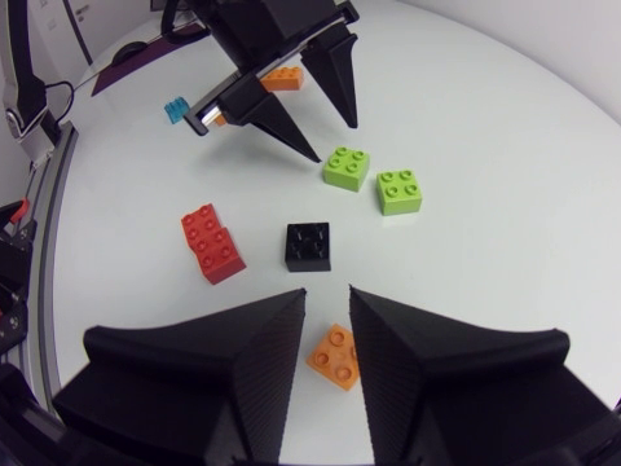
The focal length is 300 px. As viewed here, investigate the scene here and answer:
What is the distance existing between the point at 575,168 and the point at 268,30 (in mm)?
355

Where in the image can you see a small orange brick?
[337,356]

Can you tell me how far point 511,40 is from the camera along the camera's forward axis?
0.425 meters

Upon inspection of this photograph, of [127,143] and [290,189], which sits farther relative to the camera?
[127,143]

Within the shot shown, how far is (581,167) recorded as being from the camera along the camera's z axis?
0.237 m

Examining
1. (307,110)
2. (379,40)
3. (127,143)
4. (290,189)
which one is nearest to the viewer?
(290,189)

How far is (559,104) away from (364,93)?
32.8 centimetres

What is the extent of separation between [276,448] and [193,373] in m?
0.063

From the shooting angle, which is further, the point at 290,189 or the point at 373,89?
the point at 373,89

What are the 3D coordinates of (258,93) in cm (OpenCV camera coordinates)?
(-3.7, -9.3, 18.1)

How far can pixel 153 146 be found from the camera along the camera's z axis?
33.9 cm

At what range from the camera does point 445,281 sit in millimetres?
199

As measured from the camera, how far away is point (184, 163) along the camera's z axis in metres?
0.308

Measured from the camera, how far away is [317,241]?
0.690ft

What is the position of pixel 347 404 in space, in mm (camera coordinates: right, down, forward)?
(22, 110, 164)

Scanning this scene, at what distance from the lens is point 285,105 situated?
1.130ft

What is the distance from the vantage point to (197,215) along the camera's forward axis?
238 millimetres

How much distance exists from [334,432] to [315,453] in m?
0.020
